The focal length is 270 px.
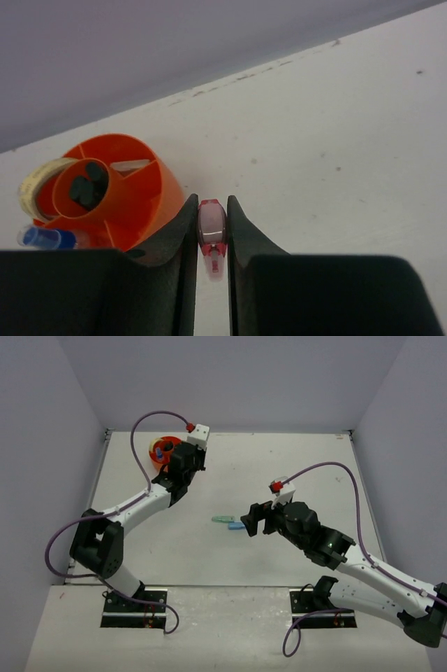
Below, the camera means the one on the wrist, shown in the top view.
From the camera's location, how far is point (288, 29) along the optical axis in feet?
1.404

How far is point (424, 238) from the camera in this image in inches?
11.49

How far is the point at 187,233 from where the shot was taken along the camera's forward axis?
0.097 m

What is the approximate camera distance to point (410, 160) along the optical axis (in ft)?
1.079

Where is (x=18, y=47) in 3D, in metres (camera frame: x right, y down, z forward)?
(-0.266, -0.155, 0.342)

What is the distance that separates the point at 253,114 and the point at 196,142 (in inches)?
3.62

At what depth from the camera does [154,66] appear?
423 mm

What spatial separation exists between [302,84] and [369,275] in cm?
40.4

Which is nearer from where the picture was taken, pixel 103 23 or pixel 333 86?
pixel 103 23

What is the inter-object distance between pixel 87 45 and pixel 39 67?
77mm

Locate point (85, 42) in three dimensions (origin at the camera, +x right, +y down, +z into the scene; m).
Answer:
(-0.190, -0.170, 0.359)

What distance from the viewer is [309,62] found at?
16.44 inches

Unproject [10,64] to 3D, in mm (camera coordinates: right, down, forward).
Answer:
(-288, -140, 358)

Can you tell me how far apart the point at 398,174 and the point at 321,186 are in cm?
9.1

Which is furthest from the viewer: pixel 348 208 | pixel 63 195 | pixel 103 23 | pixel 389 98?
pixel 389 98

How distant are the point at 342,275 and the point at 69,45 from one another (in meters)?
0.429

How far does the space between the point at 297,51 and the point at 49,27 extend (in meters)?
0.348

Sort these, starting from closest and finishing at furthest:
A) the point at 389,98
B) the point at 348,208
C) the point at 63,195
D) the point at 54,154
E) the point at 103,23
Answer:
the point at 63,195 < the point at 348,208 < the point at 103,23 < the point at 389,98 < the point at 54,154

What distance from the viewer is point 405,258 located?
28.8 cm

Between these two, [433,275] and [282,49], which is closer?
[433,275]

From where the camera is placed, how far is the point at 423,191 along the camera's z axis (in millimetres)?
312

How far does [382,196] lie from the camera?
0.318m
